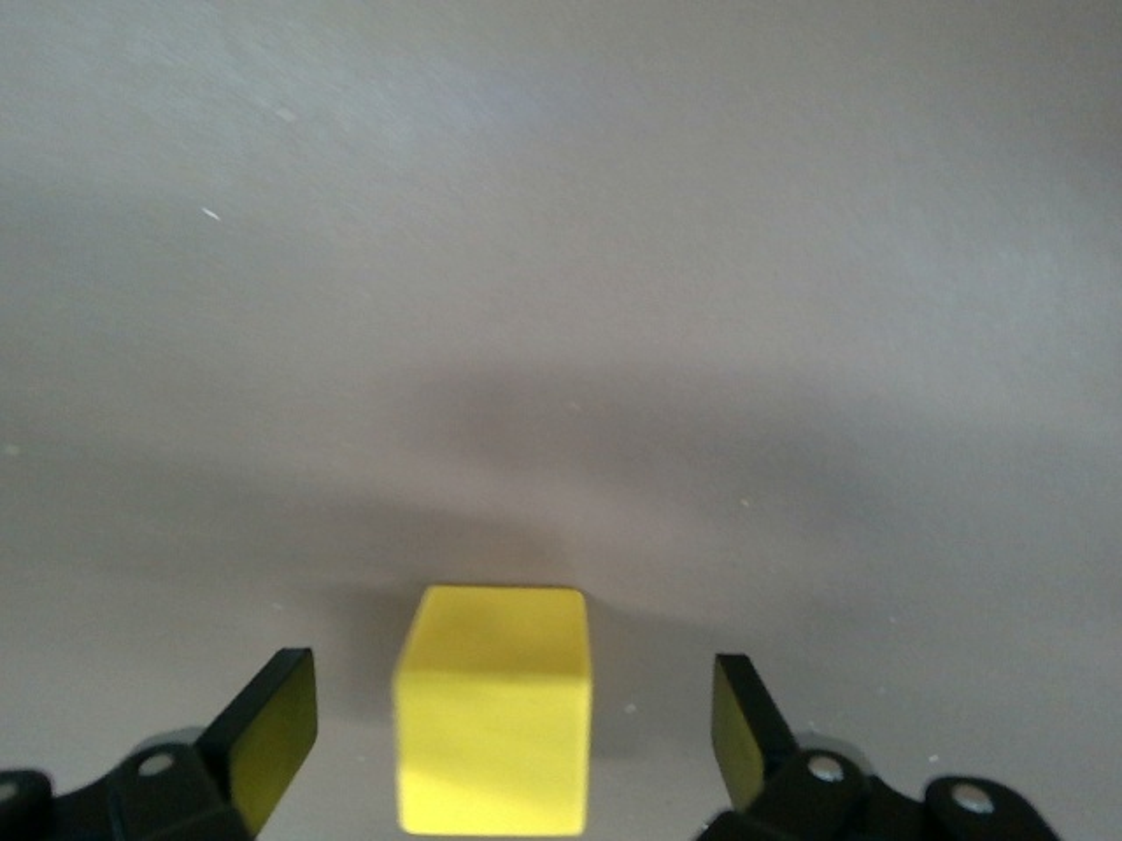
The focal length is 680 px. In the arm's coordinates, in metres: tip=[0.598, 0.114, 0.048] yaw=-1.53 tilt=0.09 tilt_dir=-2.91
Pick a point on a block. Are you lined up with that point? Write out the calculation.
Block: at (493, 678)
Where the gripper would land: (523, 631)
Error right in the image: about -0.007 m
Error up in the image: about -0.005 m
Image right, in the arm's axes = (cos(yaw), sin(yaw)) = (cos(-1.53), sin(-1.53)) = (0.041, -0.999)
Image up, in the arm's axes = (-sin(yaw), cos(yaw)) = (0.999, 0.041)
Move = error right * image right + error up * image up = -0.007 * (0.041, -0.999) + (-0.005) * (0.999, 0.041) = (-0.005, 0.007) m
Target = tip + move = (0.598, 0.114) + (-0.005, 0.007) = (0.593, 0.121) m
Distance to move = sqrt((-0.005)^2 + 0.007^2) = 0.009 m
Lined up (within 0.02 m)? 0.009 < 0.02, so yes
